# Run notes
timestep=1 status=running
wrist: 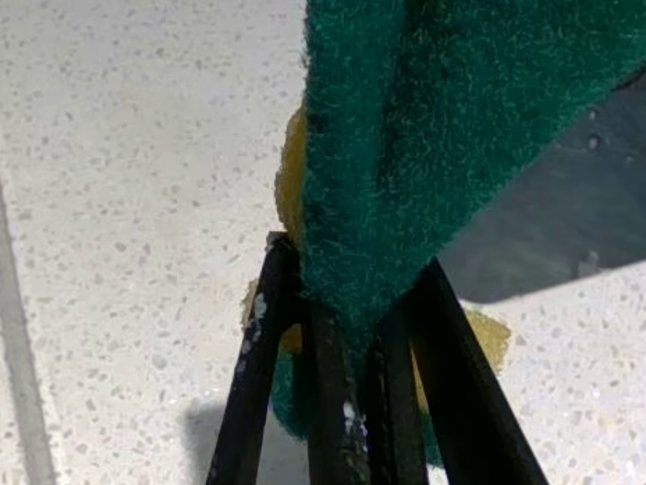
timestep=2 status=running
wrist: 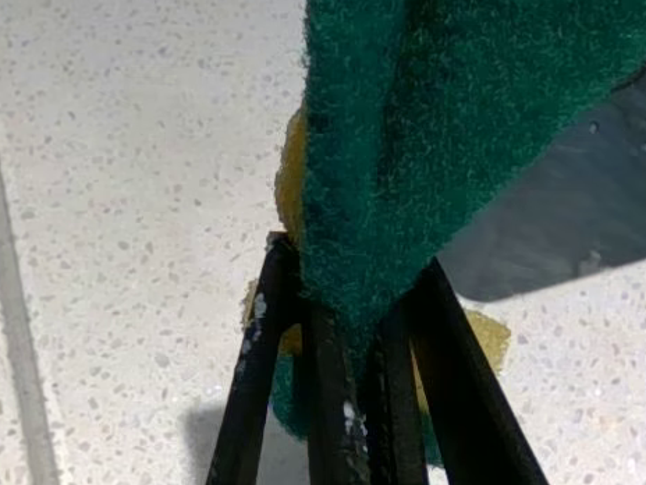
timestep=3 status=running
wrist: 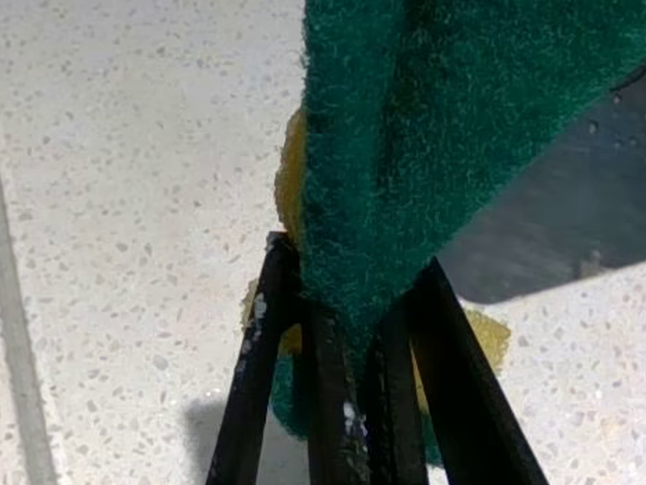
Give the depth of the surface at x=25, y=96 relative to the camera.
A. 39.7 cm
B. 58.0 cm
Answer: A. 39.7 cm
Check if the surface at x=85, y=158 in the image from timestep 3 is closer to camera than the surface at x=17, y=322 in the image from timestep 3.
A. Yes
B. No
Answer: B. No
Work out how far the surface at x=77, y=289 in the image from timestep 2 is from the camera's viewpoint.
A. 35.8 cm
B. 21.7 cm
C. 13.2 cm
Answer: A. 35.8 cm
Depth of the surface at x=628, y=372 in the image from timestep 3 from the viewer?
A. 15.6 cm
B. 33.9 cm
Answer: B. 33.9 cm
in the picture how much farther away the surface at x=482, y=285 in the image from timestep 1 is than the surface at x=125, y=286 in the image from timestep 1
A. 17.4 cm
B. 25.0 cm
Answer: B. 25.0 cm
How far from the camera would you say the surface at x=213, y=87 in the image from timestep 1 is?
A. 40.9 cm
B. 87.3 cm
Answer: A. 40.9 cm
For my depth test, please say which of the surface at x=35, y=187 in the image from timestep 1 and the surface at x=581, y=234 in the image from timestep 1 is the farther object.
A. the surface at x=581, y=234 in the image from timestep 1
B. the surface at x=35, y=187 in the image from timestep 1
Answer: A. the surface at x=581, y=234 in the image from timestep 1
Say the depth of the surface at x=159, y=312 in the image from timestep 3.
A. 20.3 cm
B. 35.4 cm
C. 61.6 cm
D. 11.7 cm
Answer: B. 35.4 cm
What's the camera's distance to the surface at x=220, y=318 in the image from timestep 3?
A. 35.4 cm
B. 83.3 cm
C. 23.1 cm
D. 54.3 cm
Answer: A. 35.4 cm
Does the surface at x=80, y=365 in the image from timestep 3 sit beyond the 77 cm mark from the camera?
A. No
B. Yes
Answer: A. No
